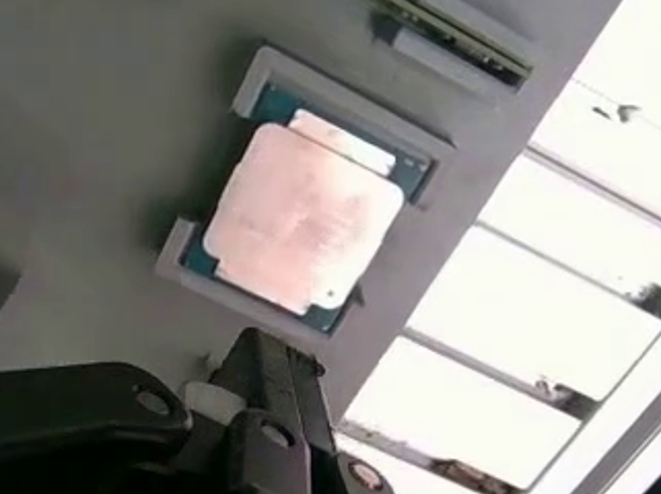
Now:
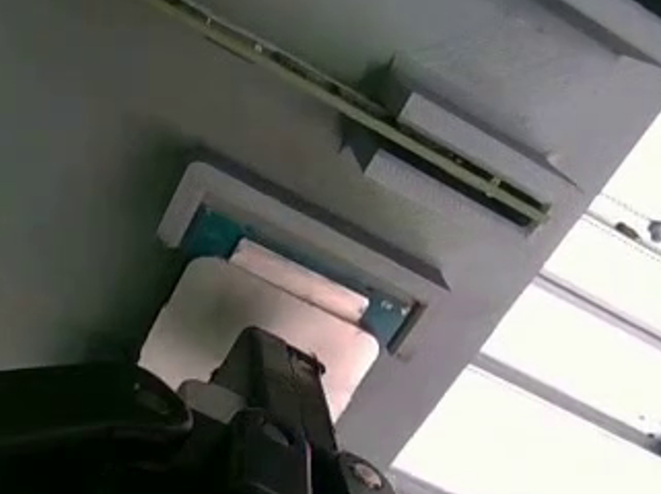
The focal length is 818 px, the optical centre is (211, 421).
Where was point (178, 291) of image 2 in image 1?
[247, 154]
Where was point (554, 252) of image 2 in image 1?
[541, 121]
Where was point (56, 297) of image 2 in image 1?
[147, 167]
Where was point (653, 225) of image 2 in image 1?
[621, 108]
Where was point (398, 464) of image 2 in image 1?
[413, 322]
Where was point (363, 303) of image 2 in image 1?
[391, 161]
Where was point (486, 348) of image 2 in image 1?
[487, 216]
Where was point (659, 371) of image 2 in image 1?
[631, 230]
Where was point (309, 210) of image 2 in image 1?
[349, 87]
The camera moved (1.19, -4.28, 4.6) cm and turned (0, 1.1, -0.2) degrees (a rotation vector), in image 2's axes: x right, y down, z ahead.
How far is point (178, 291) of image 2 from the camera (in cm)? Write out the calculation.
Same point in image 1: (247, 154)
Lens distortion: small
Without the rotation = (247, 154) rotated by (0, -1.1, 0.2) degrees = (232, 154)
Parallax in y = 154 - 291 = -137 px
Pixels from centre = 154 - 421 = -267 px
Depth = (focal length * move down - pixels from centre * move ahead) / parallax = (818 * (-4.28) - (-267) * 4.6) / (-137) = (-3501.04 - (-1228.2)) / (-137) = -2272.84 / (-137) = 16.6 cm
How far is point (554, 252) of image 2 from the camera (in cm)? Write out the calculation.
Same point in image 1: (541, 121)
Lens distortion: small
Without the rotation = (541, 121) rotated by (0, -1.1, 0.2) degrees = (524, 124)
Parallax in y = 124 - 252 = -128 px
Pixels from centre = 124 - 421 = -297 px
Depth = (focal length * move down - pixels from centre * move ahead) / parallax = (818 * (-4.28) - (-297) * 4.6) / (-128) = (-3501.04 - (-1366.2)) / (-128) = -2134.84 / (-128) = 16.7 cm
